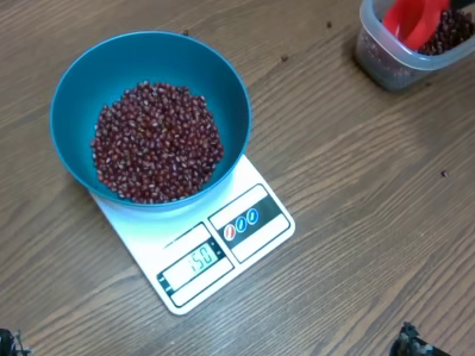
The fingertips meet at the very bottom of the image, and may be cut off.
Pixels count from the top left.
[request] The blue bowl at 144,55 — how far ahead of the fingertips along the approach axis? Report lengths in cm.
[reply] About 32.2 centimetres.
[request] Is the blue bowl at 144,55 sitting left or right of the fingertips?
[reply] Easy: left.
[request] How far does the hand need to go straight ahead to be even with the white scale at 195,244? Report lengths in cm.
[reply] 25.4 centimetres more.
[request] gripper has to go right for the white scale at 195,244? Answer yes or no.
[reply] no
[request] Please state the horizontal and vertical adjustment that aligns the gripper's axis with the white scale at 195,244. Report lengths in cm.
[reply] Shift 1.2 centimetres left and 11.8 centimetres down.
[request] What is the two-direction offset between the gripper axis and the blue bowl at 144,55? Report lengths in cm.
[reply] It's 6.0 centimetres left and 4.8 centimetres up.
